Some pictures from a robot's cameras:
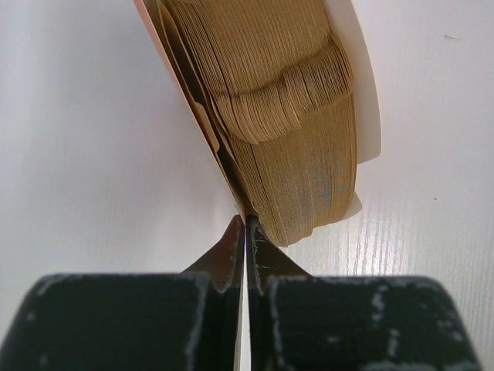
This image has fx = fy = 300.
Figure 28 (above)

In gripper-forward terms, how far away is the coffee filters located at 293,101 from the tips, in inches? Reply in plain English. The approach-axis offset between the TCP and the coffee filters located at 293,101 is 0.4 inches.
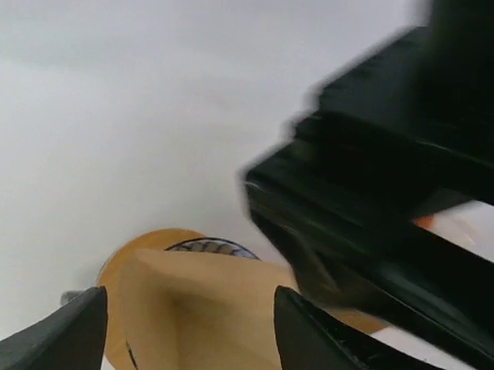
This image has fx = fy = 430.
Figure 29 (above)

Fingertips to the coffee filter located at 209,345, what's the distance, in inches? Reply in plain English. Measured at the fingertips, my distance to the coffee filter located at 209,345 is 4.0 inches.
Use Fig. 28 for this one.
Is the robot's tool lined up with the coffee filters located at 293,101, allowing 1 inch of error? no
